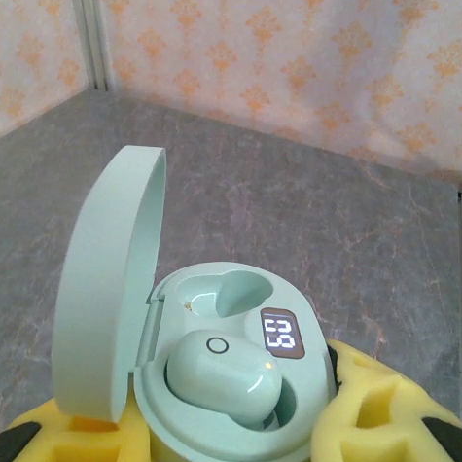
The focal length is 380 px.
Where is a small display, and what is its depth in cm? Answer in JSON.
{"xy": [281, 331], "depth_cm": 8.3}
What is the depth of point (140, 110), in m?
0.715
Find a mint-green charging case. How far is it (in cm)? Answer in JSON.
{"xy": [117, 329], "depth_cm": 5.5}
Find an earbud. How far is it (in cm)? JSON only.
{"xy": [221, 373], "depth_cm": 6.6}
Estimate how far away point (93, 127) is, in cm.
66.1
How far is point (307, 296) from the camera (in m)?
0.424
